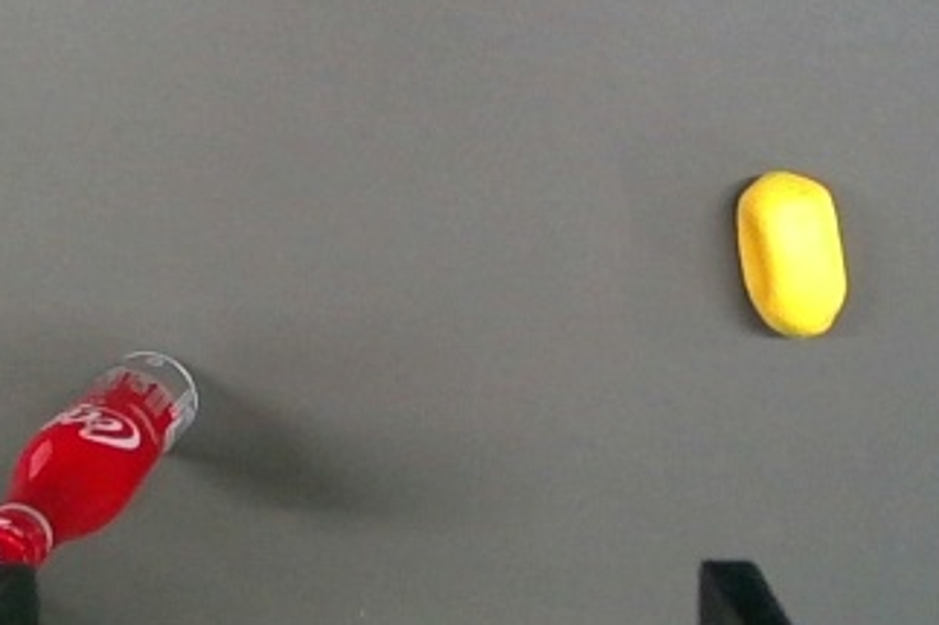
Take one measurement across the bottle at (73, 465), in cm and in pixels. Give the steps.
Physical size ≈ 4.9 cm
Opposite edges: (38, 437), (124, 506)
Size in the image = √((124 − 38)² + (506 − 437)²) = 110 px
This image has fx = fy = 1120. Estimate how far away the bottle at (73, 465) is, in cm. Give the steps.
Distance from the camera = focal length × physical size ÷ size in the image = 1120 × 4.9 ÷ 110 = 49.9 cm
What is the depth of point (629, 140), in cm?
57.1
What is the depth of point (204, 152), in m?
0.585
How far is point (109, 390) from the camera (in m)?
0.551
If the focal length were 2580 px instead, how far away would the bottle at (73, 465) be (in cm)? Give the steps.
Distance from the camera = focal length × physical size ÷ size in the image = 2580 × 4.9 ÷ 110 = 114.9 cm
